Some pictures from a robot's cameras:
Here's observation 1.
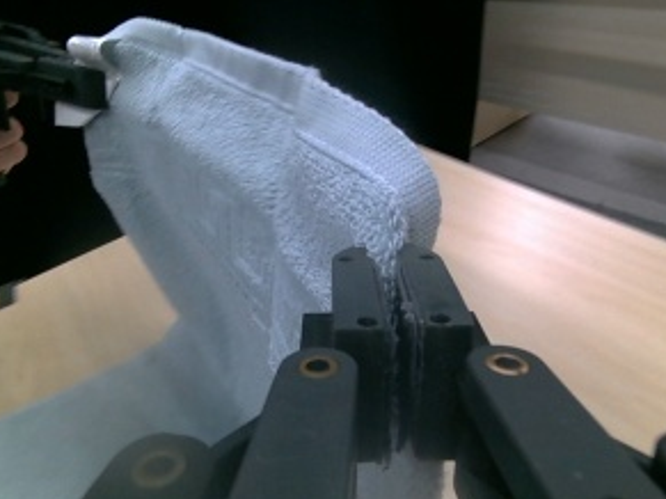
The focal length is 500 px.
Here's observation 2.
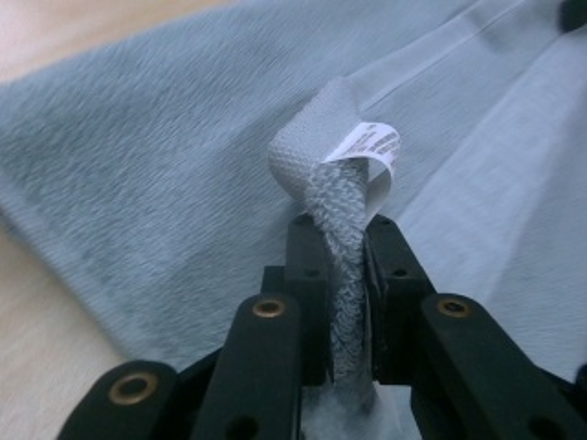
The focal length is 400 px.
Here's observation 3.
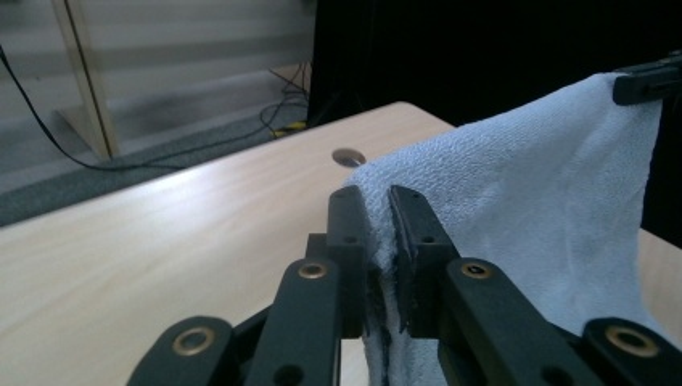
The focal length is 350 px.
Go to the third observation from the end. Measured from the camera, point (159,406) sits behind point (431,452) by 31.6 centimetres.
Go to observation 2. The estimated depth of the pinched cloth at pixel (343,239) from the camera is 9.3 centimetres.
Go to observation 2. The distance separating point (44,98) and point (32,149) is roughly 1.4 centimetres.
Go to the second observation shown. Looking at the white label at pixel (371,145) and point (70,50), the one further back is point (70,50).
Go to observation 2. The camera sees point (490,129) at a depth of 20.8 centimetres.
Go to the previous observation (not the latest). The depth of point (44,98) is 10.5 centimetres.
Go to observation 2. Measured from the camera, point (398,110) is 19.0 centimetres away.
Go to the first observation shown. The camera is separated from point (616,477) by 4.8 centimetres.
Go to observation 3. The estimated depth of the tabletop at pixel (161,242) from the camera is 33.2 centimetres.
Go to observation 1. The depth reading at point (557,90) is 153.5 centimetres.
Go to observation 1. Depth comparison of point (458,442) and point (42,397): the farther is point (42,397).
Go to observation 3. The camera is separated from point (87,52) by 114.4 centimetres.
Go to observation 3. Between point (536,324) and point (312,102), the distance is 159.3 centimetres.
